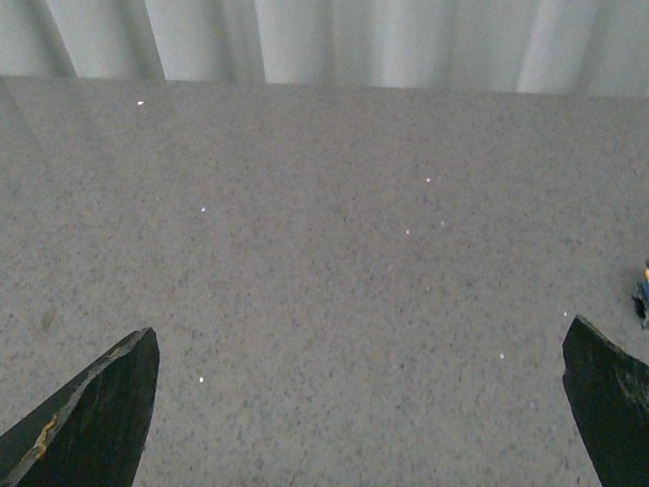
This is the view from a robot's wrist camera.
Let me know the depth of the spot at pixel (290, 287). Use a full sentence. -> Relative to the camera, the spot at pixel (290, 287) sits at a depth of 0.386 m.
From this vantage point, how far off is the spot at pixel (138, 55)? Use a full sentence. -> In camera coordinates, the spot at pixel (138, 55) has a depth of 0.684 m.
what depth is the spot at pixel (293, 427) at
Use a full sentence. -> The depth at the spot at pixel (293, 427) is 0.302 m.
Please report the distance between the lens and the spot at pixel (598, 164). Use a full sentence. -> Looking through the camera, the spot at pixel (598, 164) is about 0.476 m away.
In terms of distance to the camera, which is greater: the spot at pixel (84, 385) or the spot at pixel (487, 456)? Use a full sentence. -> Out of the spot at pixel (84, 385) and the spot at pixel (487, 456), the one further from the camera is the spot at pixel (487, 456).
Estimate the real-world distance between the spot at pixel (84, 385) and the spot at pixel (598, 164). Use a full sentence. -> A straight line from the spot at pixel (84, 385) to the spot at pixel (598, 164) would be 0.509 m long.
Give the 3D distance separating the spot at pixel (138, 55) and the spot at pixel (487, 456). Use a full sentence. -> The distance of the spot at pixel (138, 55) from the spot at pixel (487, 456) is about 0.665 m.
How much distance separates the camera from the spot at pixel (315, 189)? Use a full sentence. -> From the lens, the spot at pixel (315, 189) is about 0.478 m away.
